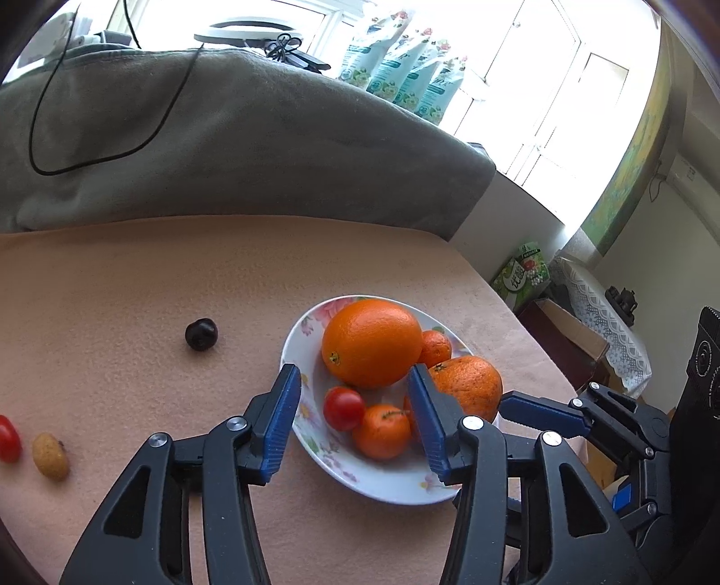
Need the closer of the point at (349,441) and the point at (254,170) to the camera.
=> The point at (349,441).
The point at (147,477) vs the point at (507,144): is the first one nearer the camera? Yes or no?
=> Yes.
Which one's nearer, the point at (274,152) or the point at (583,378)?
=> The point at (274,152).
